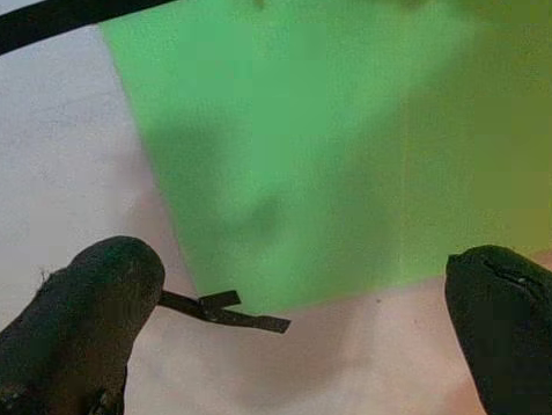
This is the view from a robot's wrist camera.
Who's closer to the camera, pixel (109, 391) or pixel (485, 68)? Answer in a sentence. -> Of pixel (485, 68) and pixel (109, 391), the one nearer the lens is pixel (109, 391).
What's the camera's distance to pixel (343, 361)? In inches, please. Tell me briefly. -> The image puts pixel (343, 361) at a depth of 16.4 inches.
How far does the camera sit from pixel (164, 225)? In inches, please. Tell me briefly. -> Pixel (164, 225) appears at a camera distance of 12.1 inches.
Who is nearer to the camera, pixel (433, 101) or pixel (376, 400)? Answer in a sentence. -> Of the two, pixel (433, 101) and pixel (376, 400), the one nearest the camera is pixel (433, 101).
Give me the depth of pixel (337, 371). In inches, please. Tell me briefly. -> Along the camera's viewing axis, pixel (337, 371) is 16.6 inches out.
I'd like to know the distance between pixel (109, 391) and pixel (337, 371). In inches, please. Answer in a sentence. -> The direct distance between pixel (109, 391) and pixel (337, 371) works out to 14.9 inches.
